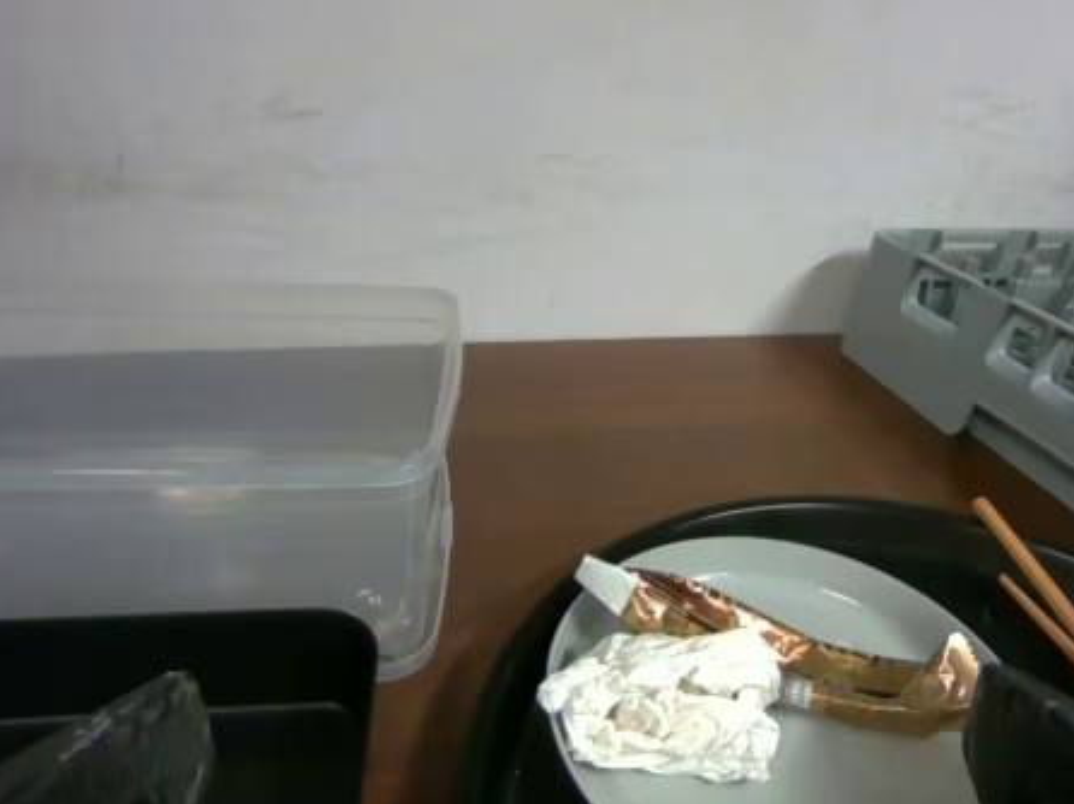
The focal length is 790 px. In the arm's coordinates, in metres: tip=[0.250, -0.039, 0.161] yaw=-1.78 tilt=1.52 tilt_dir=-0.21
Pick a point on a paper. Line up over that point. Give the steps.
Paper: pixel (663, 706)
Where the gripper would land: below the image
Offset right in the image ≈ 0.035 m
Offset up in the image ≈ 0.129 m
Image right, in the arm's axes = (cos(yaw), sin(yaw)) = (cos(-1.78), sin(-1.78)) = (-0.208, -0.978)
Image up, in the arm's axes = (-sin(yaw), cos(yaw)) = (0.978, -0.208)
Move = offset right * image right + offset up * image up = 0.035 * (-0.208, -0.978) + 0.129 * (0.978, -0.208) = (0.119, -0.061) m
Goal = tip + move = (0.250, -0.039) + (0.119, -0.061) = (0.369, -0.100) m
Length of the move = sqrt(0.119^2 + (-0.061)^2) = 0.134 m
Lined up to begin with (within 0.02 m)? 0.134 >= 0.02, so no
